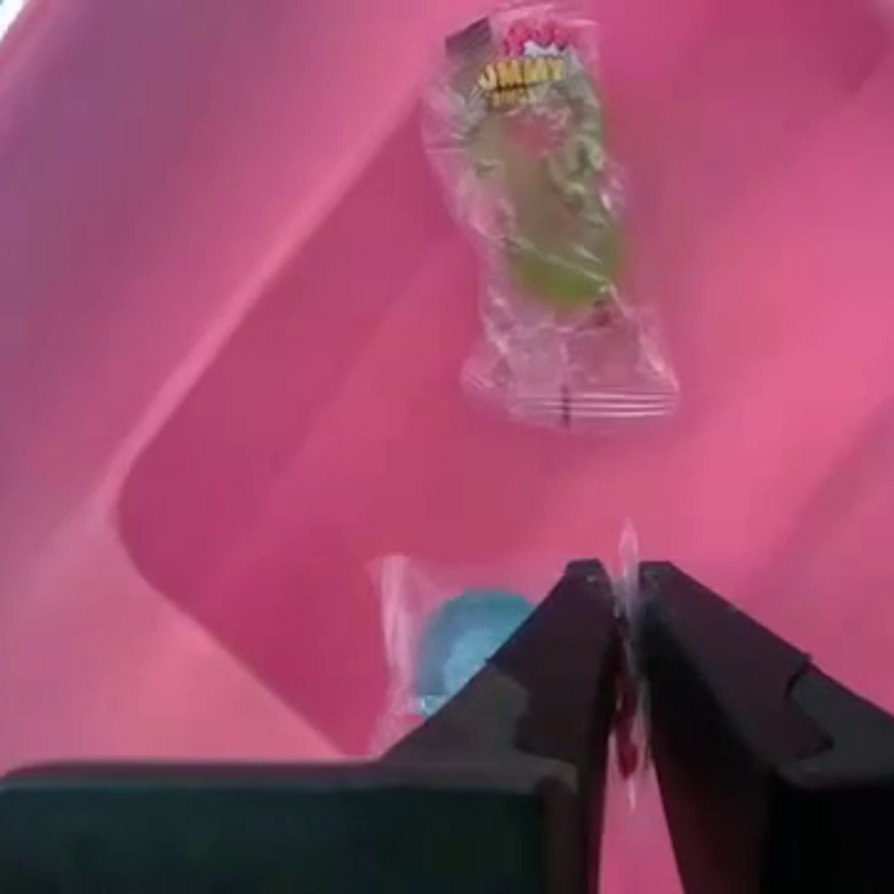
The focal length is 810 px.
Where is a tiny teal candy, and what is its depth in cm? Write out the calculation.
Pixel: (475, 622)
Edge pixels: (412, 689), (506, 589)
Apparent size = sqrt((506 - 412)^2 + (689 - 589)^2) = 137 px
True size ≈ 2.5 cm
Distance = focal length * true size / apparent size = 810 * 2.5 / 137 = 14.8 cm
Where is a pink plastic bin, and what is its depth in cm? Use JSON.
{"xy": [110, 420], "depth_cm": 15.2}
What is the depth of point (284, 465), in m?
0.152
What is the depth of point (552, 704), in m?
0.067
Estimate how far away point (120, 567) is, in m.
0.155
